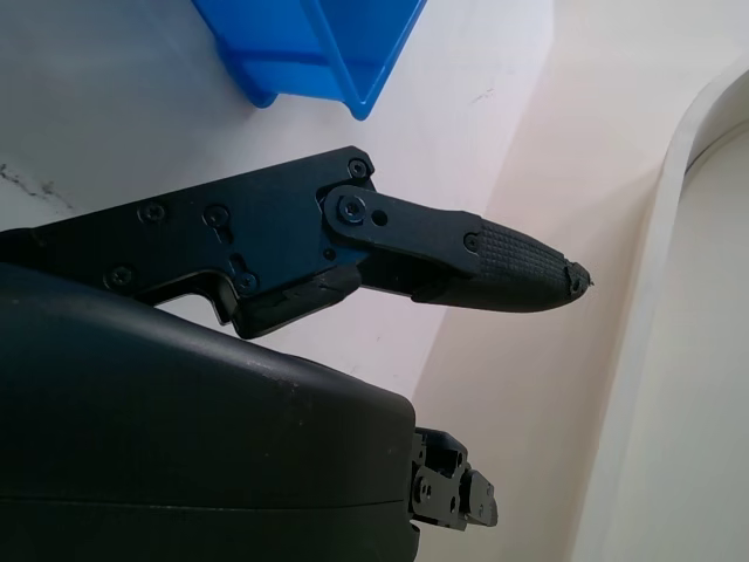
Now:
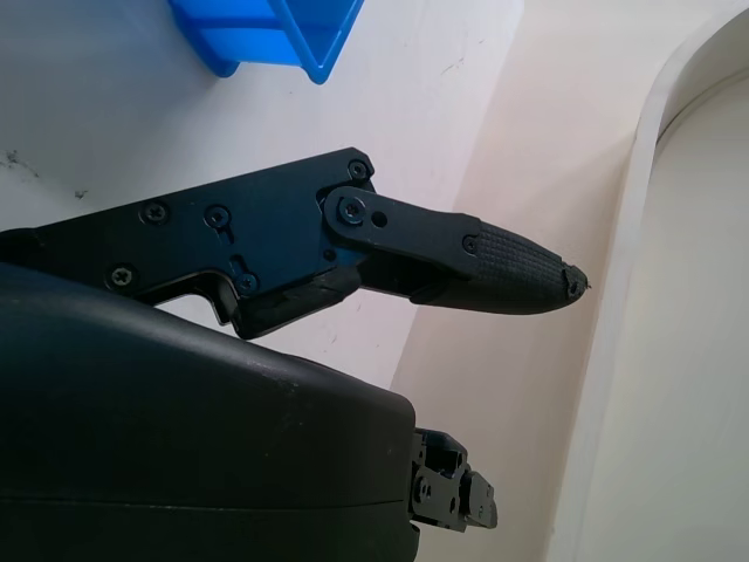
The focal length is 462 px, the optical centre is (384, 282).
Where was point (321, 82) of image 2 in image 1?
[362, 118]
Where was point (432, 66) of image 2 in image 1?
[462, 95]
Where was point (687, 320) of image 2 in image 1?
[714, 359]
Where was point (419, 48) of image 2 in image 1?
[451, 78]
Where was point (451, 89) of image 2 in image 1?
[479, 118]
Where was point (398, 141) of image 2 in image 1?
[426, 169]
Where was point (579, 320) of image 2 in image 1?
[601, 355]
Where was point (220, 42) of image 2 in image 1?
[262, 75]
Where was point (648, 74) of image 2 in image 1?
[676, 107]
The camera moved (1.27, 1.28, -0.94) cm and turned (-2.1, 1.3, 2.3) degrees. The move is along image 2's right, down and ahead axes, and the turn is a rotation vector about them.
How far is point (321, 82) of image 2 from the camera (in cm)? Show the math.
In image 1: (362, 118)
Lens distortion: small
Without the rotation = (362, 118) rotated by (2.1, -1.3, -2.3) degrees = (344, 100)
Shift in x = 344 - 321 = 23 px
Pixels from centre = 344 - 384 = -40 px
Depth = (focal length * move right - pixels from centre * move ahead) / shift = (462 * 1.27 - (-40) * (-0.94)) / 23 = (586.74 - 37.6) / 23 = 549.14 / 23 = 23.9 cm
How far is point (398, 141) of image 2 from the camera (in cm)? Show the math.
In image 1: (426, 169)
Lens distortion: small
Without the rotation = (426, 169) rotated by (2.1, -1.3, -2.3) degrees = (411, 150)
Shift in x = 411 - 398 = 13 px
Pixels from centre = 411 - 384 = 27 px
Depth = (focal length * move right - pixels from centre * move ahead) / shift = (462 * 1.27 - 27 * (-0.94)) / 13 = (586.74 - (-25.38)) / 13 = 612.12 / 13 = 47.1 cm
